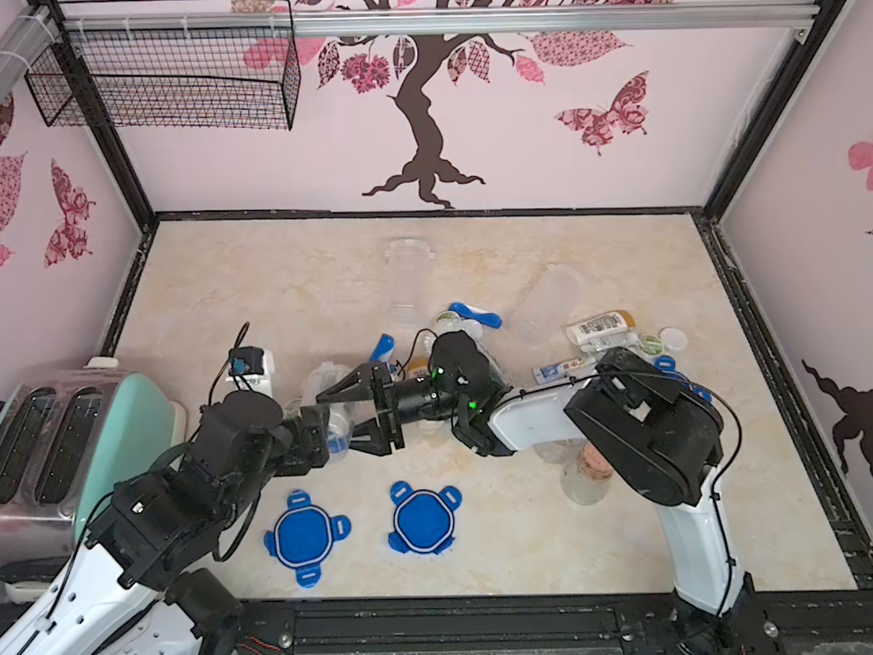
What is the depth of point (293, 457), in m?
0.647
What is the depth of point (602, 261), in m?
1.161
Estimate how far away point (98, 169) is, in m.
1.110
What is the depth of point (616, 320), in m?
1.038
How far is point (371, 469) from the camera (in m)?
0.905
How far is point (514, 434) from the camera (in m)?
0.706
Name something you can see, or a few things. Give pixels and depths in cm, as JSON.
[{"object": "black wire basket", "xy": [231, 77], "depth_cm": 81.8}]
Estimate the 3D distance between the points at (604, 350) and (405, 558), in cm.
46.1
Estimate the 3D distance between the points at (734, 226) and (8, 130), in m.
1.320
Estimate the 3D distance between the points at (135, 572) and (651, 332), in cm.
87.3
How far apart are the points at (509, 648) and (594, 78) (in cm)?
90.0
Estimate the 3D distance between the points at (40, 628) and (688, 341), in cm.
96.6
